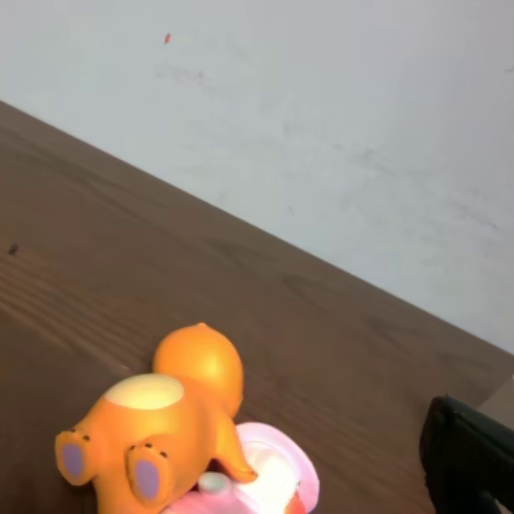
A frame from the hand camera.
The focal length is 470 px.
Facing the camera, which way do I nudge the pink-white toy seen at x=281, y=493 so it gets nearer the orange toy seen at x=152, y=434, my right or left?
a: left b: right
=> b: right
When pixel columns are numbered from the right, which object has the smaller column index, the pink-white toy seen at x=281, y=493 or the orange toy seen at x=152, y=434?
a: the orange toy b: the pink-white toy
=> b: the pink-white toy
